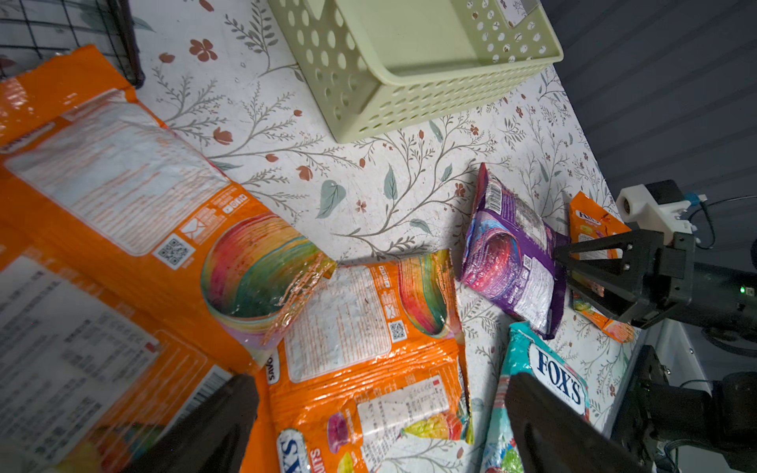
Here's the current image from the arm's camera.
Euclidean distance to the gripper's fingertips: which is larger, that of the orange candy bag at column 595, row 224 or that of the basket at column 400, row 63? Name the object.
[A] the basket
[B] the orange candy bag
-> [B]
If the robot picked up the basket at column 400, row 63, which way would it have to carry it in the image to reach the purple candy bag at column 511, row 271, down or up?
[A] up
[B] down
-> [B]
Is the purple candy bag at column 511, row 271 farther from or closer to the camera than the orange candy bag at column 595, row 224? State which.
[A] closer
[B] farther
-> [A]
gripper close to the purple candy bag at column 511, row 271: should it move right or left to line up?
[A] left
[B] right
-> [B]
